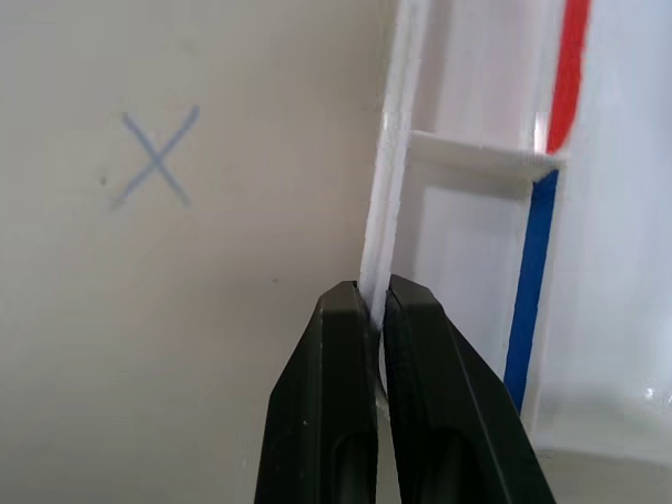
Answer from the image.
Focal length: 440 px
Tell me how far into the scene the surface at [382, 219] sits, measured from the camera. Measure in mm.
Roughly 102 mm
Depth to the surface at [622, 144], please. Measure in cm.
Roughly 10.8 cm
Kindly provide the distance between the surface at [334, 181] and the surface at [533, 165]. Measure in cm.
Roughly 4.9 cm
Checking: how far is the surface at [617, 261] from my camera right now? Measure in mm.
Roughly 110 mm
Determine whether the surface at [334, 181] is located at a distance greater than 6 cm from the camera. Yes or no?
Yes
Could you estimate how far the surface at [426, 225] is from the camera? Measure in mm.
Roughly 106 mm
